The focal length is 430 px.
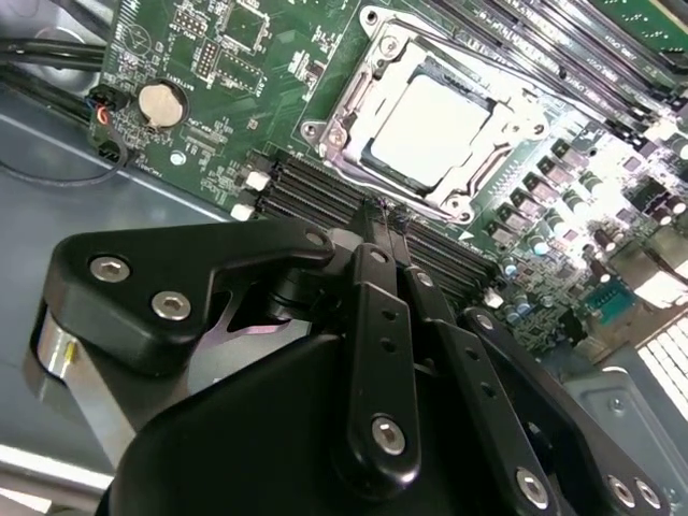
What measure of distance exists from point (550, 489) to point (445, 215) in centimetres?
17.1

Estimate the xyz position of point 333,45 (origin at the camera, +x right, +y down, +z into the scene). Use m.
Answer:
(-0.004, -0.091, 0.184)

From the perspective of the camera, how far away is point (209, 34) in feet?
0.602

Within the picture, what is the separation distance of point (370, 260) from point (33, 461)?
0.320 feet

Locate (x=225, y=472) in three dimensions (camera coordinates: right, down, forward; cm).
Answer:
(-1.5, 2.8, 5.5)

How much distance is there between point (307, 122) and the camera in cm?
20.3

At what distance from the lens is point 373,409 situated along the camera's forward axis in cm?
6.6

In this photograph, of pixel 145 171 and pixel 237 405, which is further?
pixel 145 171

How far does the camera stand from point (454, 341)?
94mm

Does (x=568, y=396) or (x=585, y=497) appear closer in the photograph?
(x=585, y=497)

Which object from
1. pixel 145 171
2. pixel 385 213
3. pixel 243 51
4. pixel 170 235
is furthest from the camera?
pixel 145 171

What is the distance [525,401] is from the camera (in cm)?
9.9

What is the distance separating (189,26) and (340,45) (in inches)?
2.57

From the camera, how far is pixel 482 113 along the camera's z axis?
192mm

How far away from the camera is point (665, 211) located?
0.710ft

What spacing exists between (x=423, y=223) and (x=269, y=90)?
10.4 centimetres

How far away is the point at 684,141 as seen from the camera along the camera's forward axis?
199 millimetres

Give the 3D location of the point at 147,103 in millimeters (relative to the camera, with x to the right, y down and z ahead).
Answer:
(-90, -70, 196)

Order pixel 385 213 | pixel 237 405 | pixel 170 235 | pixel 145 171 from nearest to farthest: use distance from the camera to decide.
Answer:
pixel 237 405 < pixel 170 235 < pixel 385 213 < pixel 145 171

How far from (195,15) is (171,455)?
184 millimetres

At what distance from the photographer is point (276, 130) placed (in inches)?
8.14

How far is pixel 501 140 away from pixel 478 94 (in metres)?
0.026

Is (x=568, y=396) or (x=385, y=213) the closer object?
(x=568, y=396)
